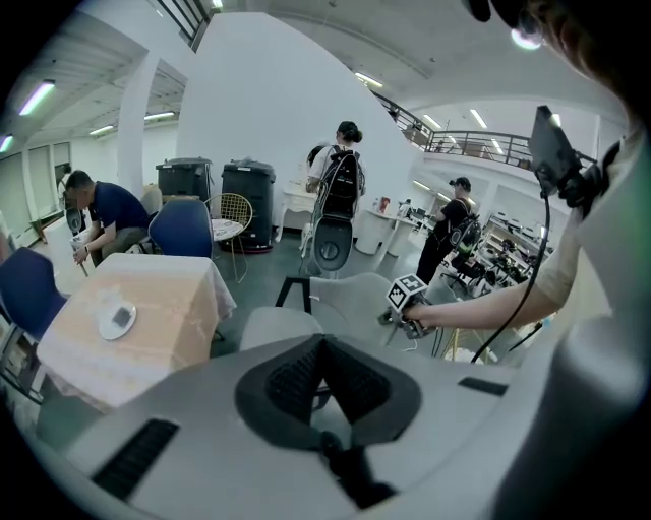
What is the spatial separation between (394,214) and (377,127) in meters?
1.640

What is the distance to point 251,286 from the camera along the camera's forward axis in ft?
4.544

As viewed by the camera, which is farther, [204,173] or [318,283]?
[204,173]

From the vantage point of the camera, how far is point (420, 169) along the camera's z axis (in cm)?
389.7

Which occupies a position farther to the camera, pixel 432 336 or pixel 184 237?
pixel 432 336

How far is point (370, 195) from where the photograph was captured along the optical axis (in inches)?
101.10

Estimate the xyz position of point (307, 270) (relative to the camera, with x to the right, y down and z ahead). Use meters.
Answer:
(-0.170, 0.120, 1.725)

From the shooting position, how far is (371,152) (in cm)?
218.2

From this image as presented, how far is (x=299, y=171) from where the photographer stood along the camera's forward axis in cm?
209.9

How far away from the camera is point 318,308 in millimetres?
1389

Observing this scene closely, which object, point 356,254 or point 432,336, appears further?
point 356,254

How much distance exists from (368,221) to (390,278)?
1.006 meters

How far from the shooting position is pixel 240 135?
1.619 metres

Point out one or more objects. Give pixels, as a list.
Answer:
- table [153,304]

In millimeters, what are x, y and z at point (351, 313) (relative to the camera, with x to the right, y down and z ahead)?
(127, 236, 650)

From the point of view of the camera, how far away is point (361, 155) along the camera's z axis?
2178 millimetres

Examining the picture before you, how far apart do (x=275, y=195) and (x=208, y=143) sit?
4.182 ft

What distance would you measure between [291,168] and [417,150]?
4080 mm
